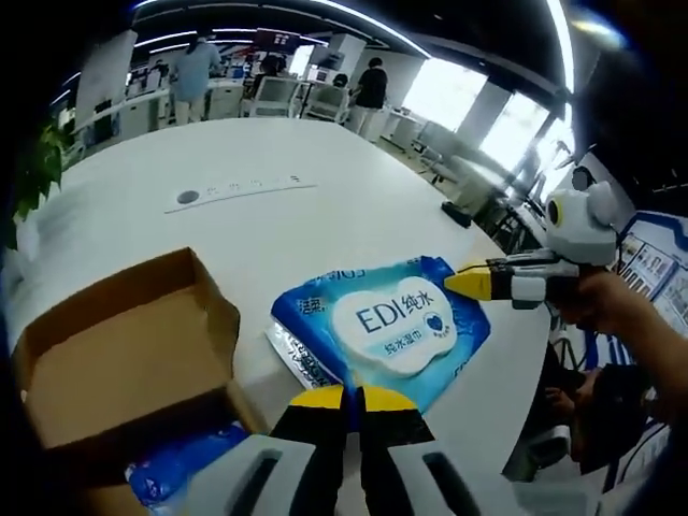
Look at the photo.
Judging from the image, how far is the surface at (328, 92) from the white table at (270, 215)? (Unit: millimeters) No need to be exact. Format: JSON
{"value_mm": 2963}

Could you work out the distance between the surface at (177, 247) and the surface at (267, 162)? (Unit: millimeters) No need to be exact. Format: JSON
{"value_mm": 298}

Guess how far the white table at (270, 215) is from the lens. (Unit: millimeters) No need to be exact. Format: JSON
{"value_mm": 317}

What's the depth to the blue wet-wipe pack at (378, 326)? (Unit: millimeters) No need to be exact. Format: JSON
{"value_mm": 143}

Determine the distance from the blue wet-wipe pack at (378, 326) to the surface at (442, 165). (Unit: millimeters) No need to be exact. Format: JSON
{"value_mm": 2899}

How much distance separates the camera from the surface at (442, 165)? (Unit: millimeters) No need to be exact. Format: JSON
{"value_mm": 2402}

Could you estimate how far the surface at (177, 247) is from the camera? (Unit: millimeters) No need to be exact. Format: JSON
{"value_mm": 223}

Find out if the surface at (393, 347) is farther than 50 mm from the camera
Format: JSON
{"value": true}

